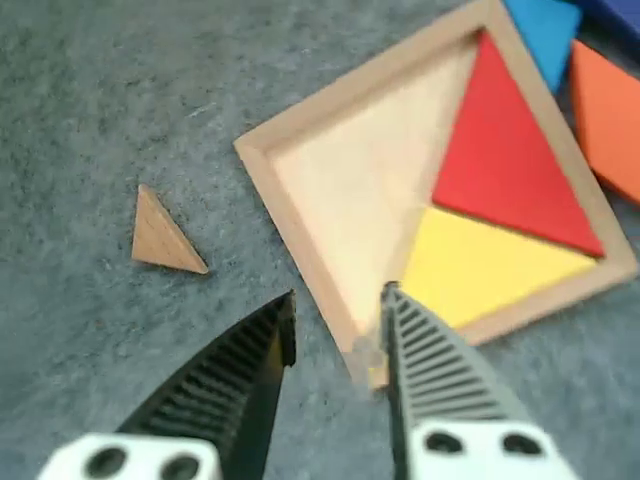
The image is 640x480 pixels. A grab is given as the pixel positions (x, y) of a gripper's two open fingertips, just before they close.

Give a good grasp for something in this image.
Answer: [[124, 269], [198, 213]]

